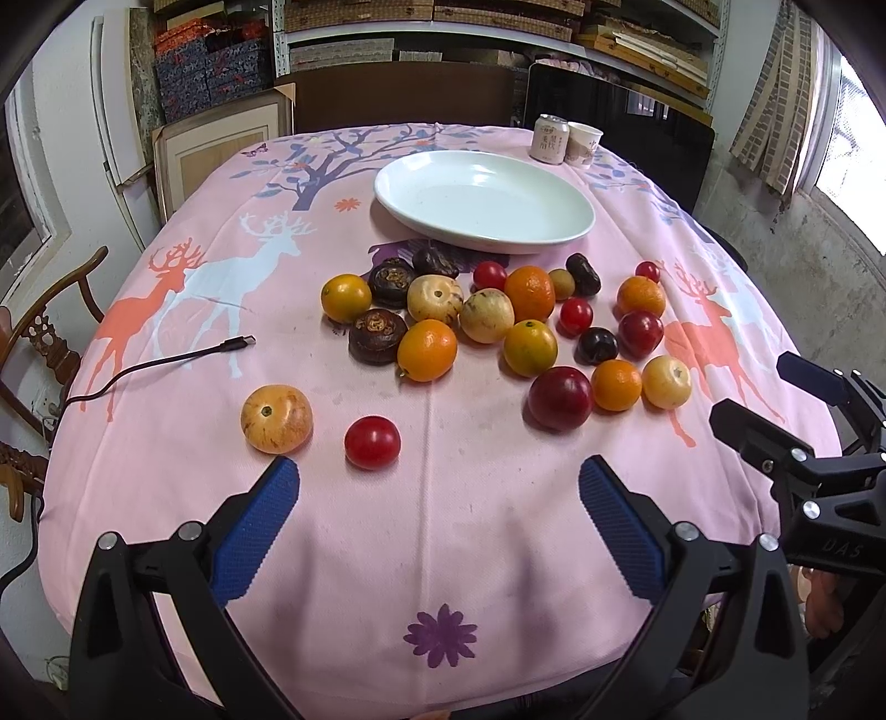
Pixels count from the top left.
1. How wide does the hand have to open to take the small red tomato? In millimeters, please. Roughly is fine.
31
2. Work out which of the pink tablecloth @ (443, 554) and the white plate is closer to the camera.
pink tablecloth
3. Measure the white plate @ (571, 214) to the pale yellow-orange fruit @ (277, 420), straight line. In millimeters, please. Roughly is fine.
377
